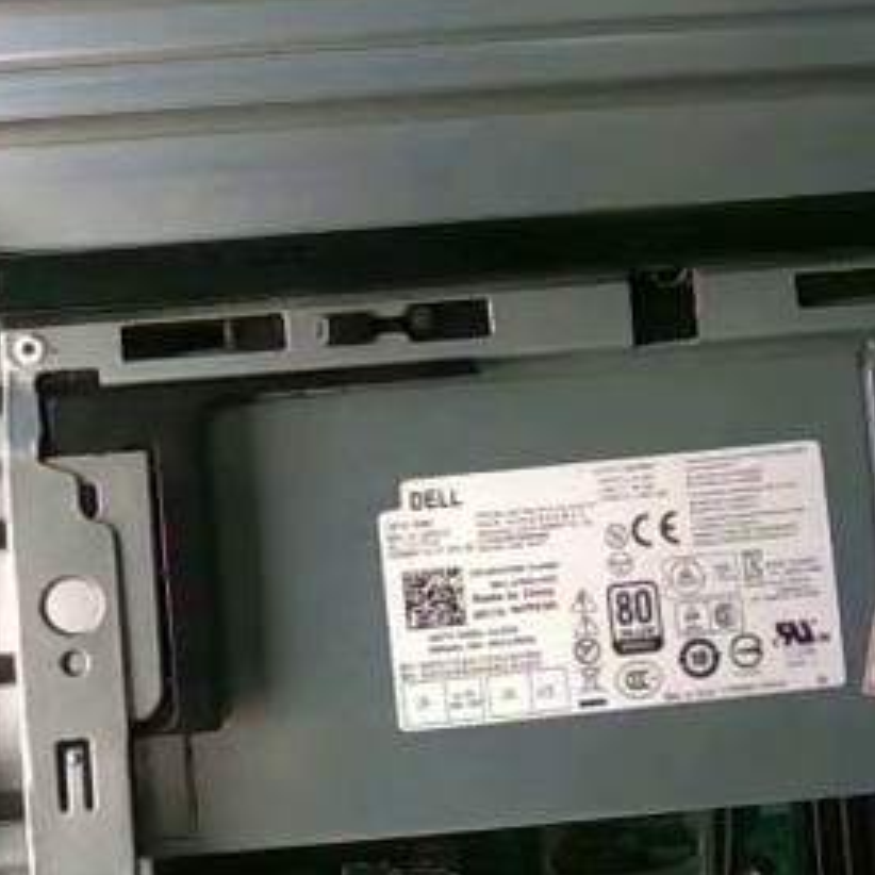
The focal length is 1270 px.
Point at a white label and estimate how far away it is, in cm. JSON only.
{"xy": [624, 582], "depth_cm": 21.7}
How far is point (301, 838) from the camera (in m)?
0.214
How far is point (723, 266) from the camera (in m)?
0.210
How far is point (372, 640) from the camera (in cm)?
21.6
